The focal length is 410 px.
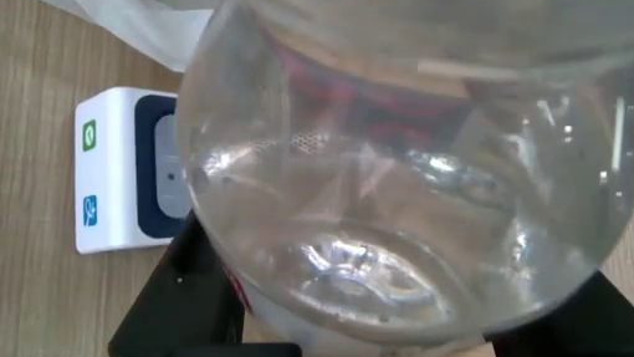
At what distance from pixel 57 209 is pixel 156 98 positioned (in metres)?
0.091

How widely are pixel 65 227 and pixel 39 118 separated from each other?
0.068 m

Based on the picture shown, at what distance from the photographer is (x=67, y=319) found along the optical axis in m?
0.245

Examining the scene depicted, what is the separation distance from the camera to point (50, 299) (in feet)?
0.789

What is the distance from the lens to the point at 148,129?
0.239 m

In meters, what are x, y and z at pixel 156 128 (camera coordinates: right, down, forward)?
(-0.095, -0.030, 0.243)

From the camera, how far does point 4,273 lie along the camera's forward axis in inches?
8.95

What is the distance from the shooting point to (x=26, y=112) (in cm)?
24.6

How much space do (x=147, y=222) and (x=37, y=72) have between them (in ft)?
0.398

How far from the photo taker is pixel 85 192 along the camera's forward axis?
0.245 m

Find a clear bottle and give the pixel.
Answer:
(418, 195)

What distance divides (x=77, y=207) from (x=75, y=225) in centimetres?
1.4

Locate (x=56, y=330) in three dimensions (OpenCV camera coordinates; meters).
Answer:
(-0.151, 0.088, 0.240)

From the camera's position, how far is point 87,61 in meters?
0.274

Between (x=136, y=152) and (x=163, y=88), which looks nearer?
(x=136, y=152)

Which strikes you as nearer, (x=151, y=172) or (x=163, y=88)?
(x=151, y=172)

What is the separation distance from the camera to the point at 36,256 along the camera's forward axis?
0.239 metres
